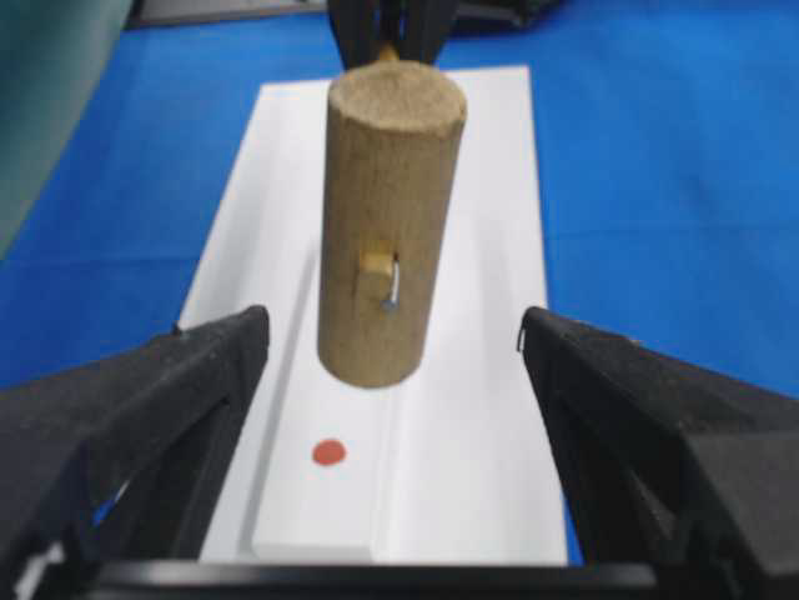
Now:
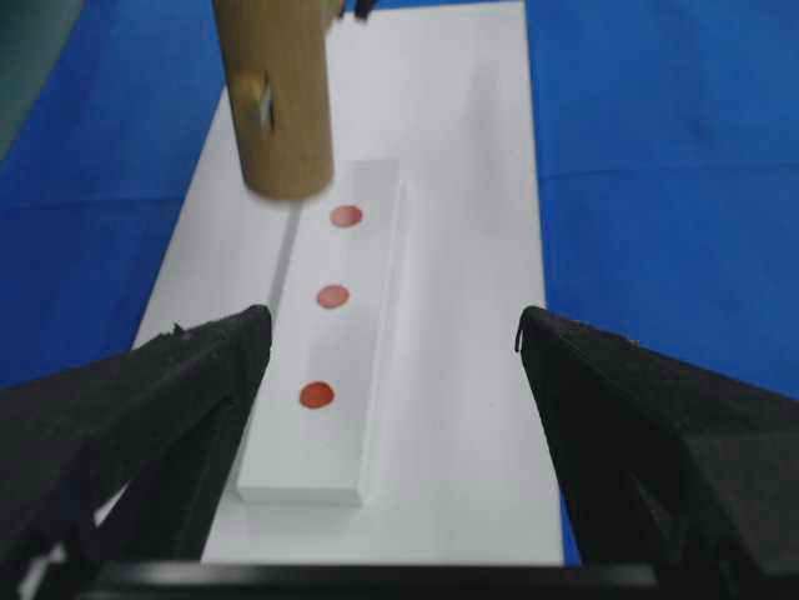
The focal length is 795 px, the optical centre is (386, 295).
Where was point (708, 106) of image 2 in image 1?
[709, 168]
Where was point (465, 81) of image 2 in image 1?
[472, 143]
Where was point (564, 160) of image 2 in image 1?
[570, 221]
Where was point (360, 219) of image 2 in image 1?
hidden
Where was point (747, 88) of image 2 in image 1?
[746, 150]
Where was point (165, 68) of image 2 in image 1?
[183, 128]
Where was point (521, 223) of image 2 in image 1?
[528, 282]
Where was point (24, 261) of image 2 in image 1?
[45, 318]
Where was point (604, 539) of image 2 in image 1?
on the gripper
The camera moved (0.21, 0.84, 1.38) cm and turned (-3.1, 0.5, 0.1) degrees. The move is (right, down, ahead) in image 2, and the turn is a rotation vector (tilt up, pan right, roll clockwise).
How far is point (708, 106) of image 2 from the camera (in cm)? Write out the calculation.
Match in image 1: (709, 168)
Lens distortion: small
With the camera's turn undone = (709, 168) rotated by (3.1, -0.5, -0.1) degrees = (704, 123)
Parallax in y = 123 - 106 = 17 px
Pixels from centre = 123 - 295 = -172 px
Depth = (focal length * move down - pixels from centre * move ahead) / parallax = (795 * 0.84 - (-172) * 1.38) / 17 = (667.8 - (-237.36)) / 17 = 905.16 / 17 = 53.2 cm
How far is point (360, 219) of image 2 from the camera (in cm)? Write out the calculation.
Match in image 1: hidden, so can't triangulate
Depth by eye: about 45.9 cm
